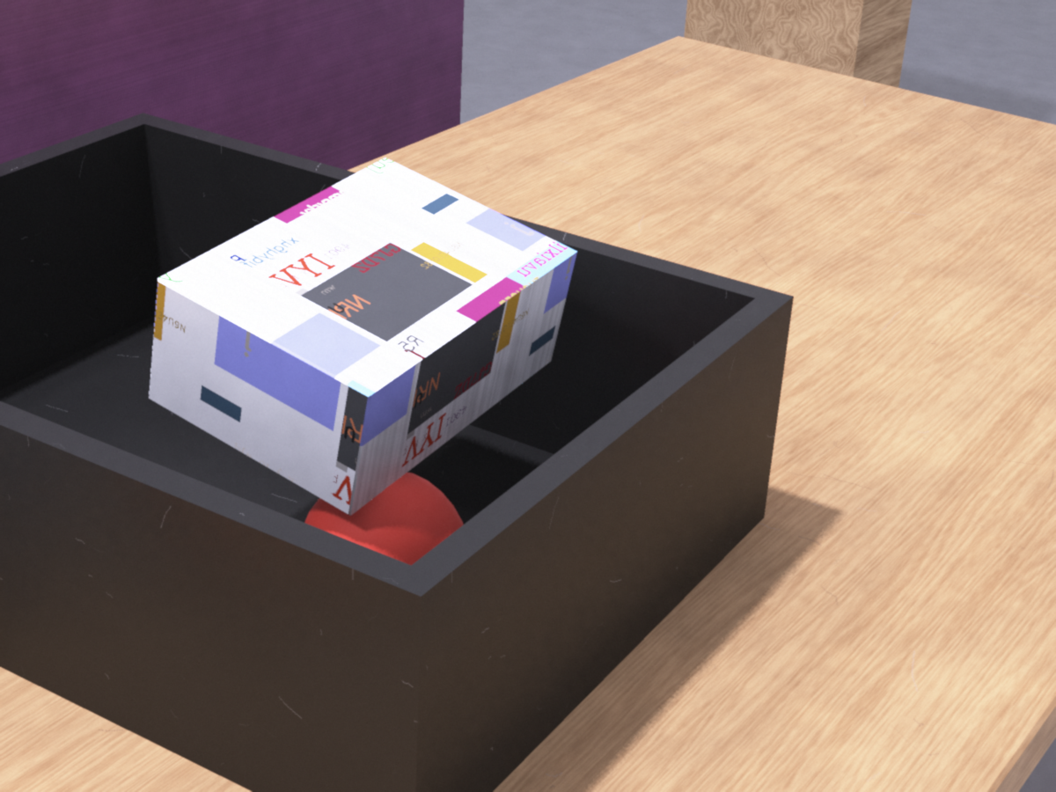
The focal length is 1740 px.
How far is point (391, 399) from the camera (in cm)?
68.4
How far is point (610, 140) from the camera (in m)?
1.338
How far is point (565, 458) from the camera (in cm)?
65.8
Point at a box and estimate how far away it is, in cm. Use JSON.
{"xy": [357, 329], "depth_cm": 70.1}
